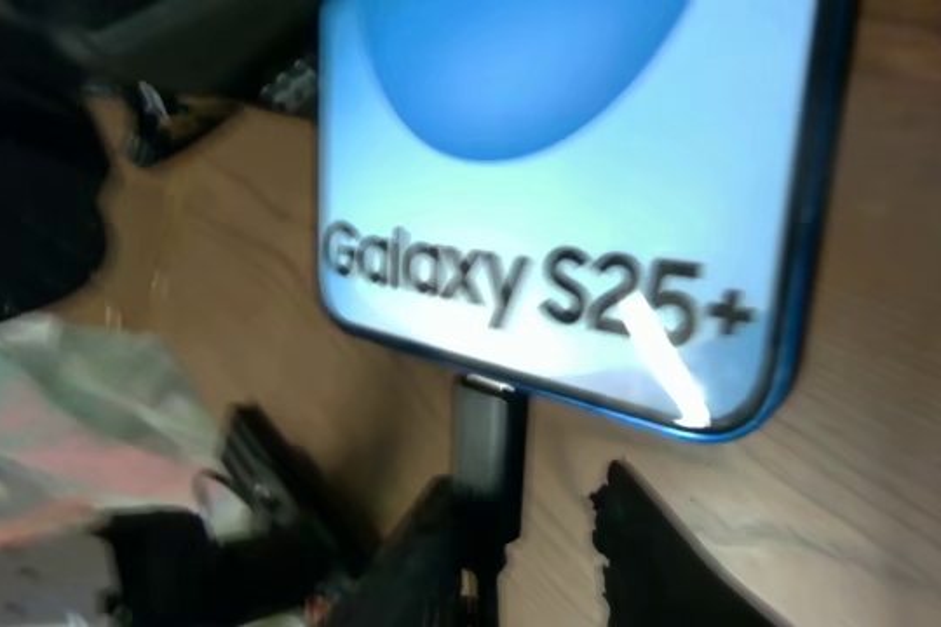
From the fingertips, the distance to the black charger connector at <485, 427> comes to 1in.
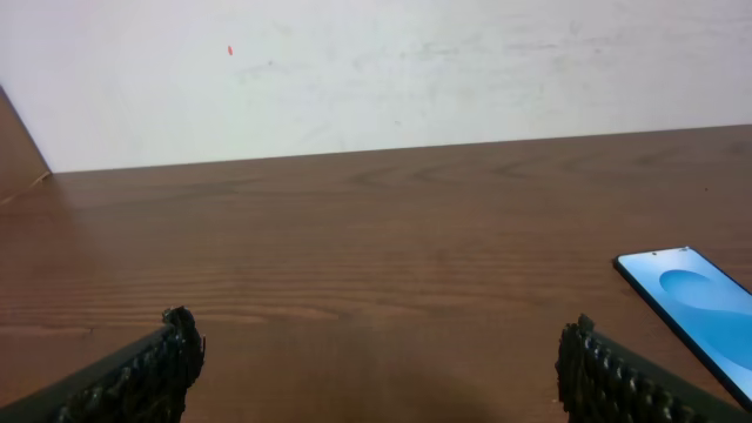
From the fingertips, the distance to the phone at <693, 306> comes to 13in.
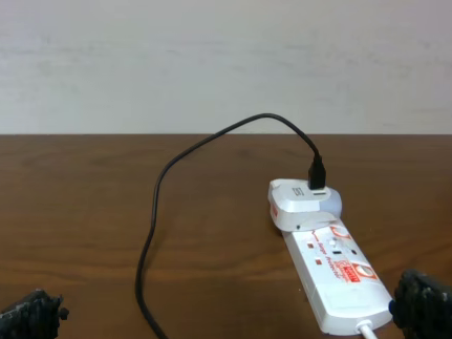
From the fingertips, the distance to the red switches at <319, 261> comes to 9in.
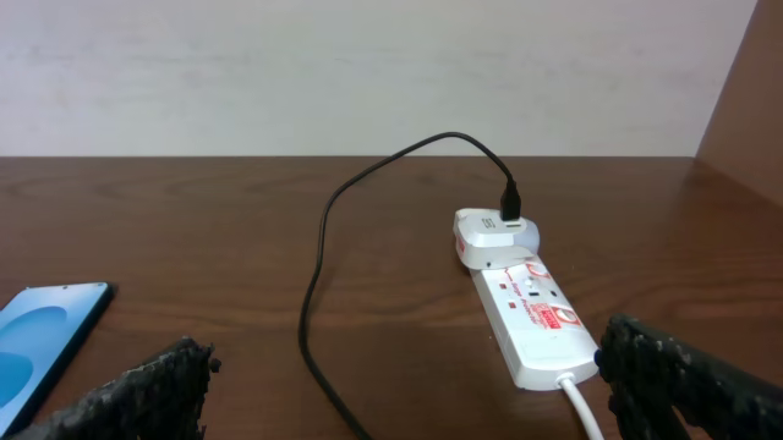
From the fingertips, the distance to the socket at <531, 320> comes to 9in.
